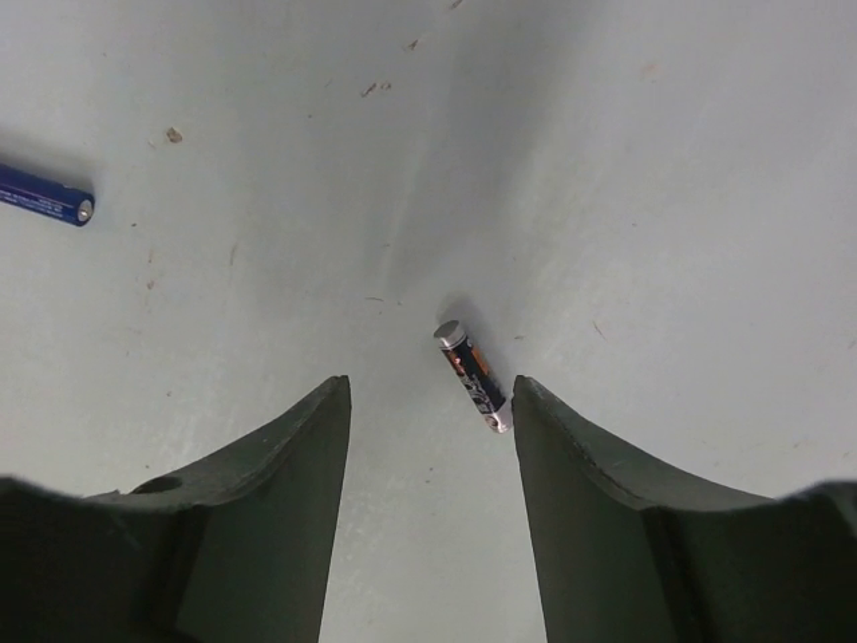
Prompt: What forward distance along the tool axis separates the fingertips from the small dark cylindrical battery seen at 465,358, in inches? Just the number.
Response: 0.6

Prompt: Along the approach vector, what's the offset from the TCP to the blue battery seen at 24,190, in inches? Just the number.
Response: 1.5

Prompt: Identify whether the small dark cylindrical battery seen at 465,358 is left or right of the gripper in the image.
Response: right

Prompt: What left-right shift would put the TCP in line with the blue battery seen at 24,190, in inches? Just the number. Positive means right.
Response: -4.4

